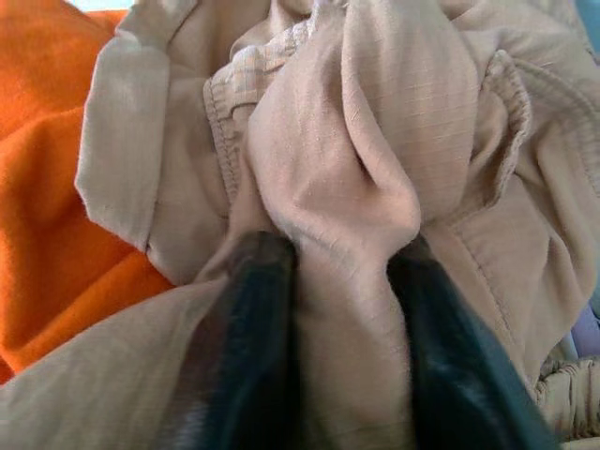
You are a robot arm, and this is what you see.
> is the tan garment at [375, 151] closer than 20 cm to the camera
Yes.
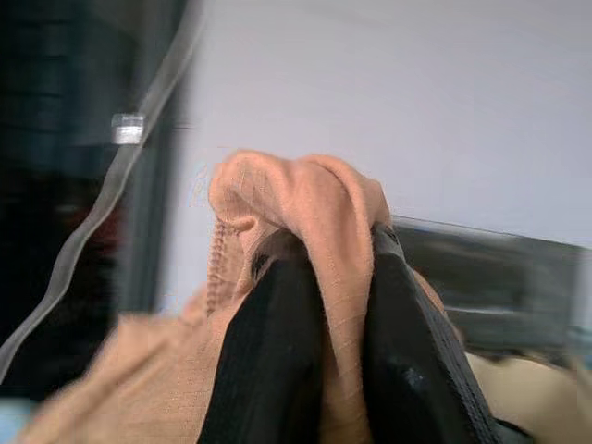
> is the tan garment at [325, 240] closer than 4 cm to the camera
No.
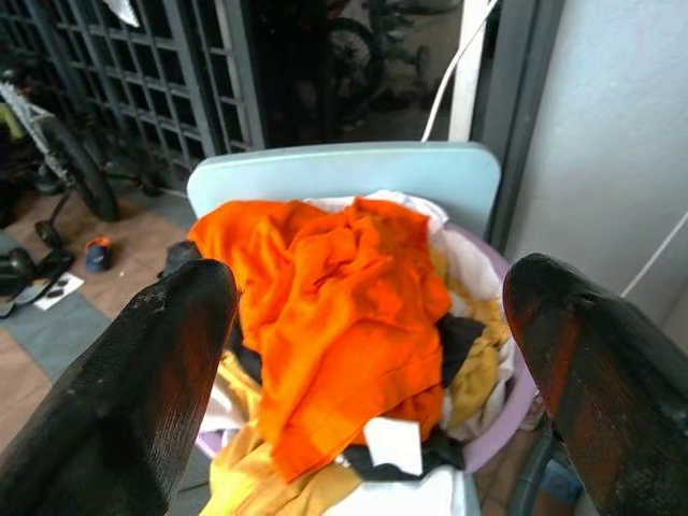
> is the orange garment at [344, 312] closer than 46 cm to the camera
Yes.
